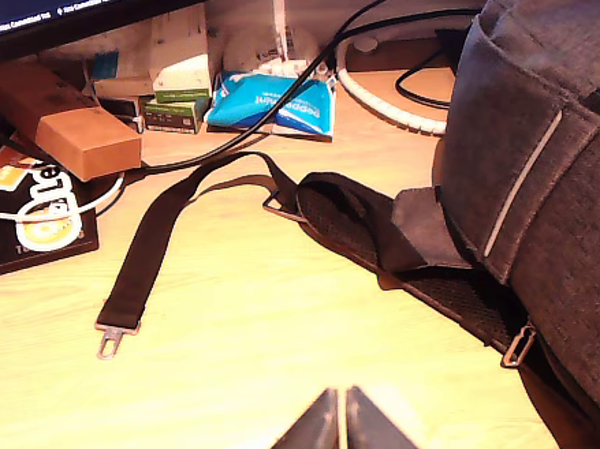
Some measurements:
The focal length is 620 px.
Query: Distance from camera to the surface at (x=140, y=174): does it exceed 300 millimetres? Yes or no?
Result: Yes.
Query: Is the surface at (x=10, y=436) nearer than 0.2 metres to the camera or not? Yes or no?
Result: No.
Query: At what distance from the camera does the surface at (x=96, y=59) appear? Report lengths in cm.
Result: Roughly 58.4 centimetres.
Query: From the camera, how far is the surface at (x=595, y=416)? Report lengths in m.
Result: Roughly 0.316 metres.
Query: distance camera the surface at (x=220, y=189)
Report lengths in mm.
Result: Roughly 539 millimetres.
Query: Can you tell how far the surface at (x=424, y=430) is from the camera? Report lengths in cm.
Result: Roughly 36.7 centimetres.
